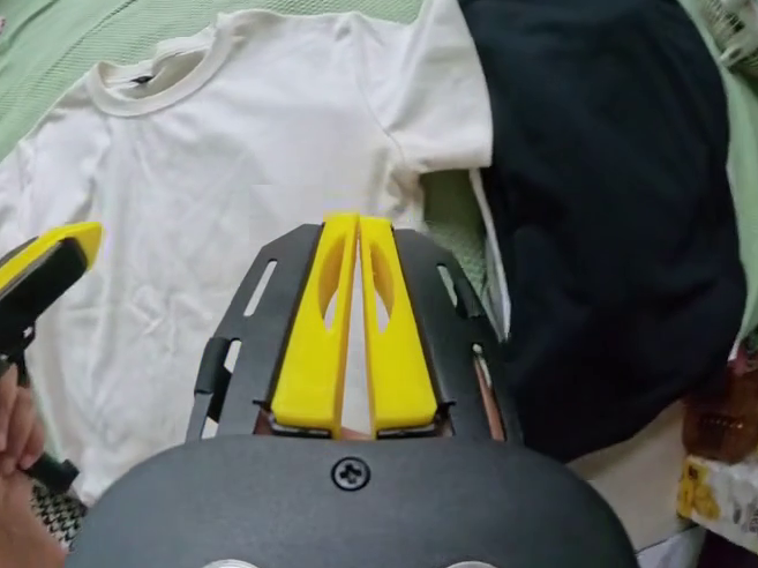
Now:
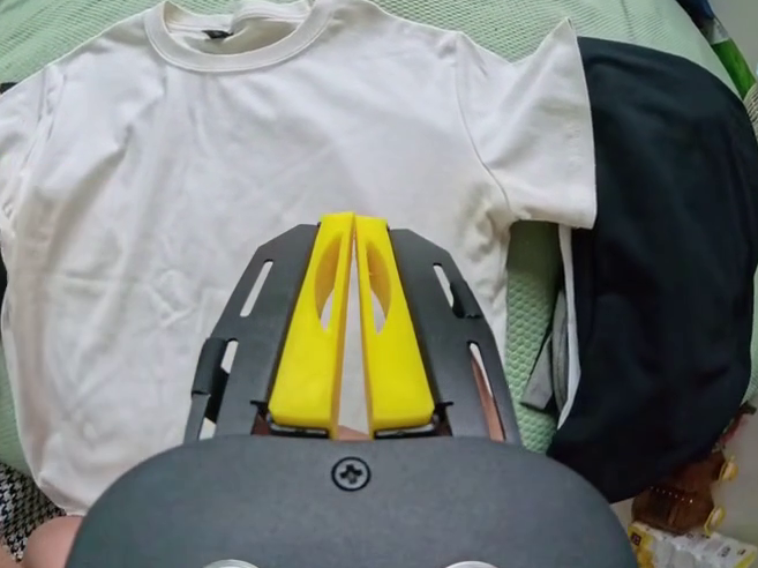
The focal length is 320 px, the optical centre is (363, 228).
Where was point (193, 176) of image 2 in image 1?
[145, 205]
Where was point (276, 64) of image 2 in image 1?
[194, 91]
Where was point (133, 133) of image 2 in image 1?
[95, 182]
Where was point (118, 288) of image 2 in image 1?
[107, 310]
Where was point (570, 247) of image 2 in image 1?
[482, 189]
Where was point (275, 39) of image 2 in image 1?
[189, 70]
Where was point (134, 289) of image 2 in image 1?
[119, 308]
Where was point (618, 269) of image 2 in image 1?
[525, 200]
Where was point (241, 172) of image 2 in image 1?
[181, 192]
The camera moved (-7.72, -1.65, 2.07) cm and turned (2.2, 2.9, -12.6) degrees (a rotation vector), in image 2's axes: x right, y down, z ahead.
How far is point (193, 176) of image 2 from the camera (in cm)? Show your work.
In image 1: (145, 205)
Lens distortion: too large to triangulate
Depth ≈ 24.4 cm
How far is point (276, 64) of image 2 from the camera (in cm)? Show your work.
In image 1: (194, 91)
Lens distortion: too large to triangulate
Depth ≈ 27.2 cm
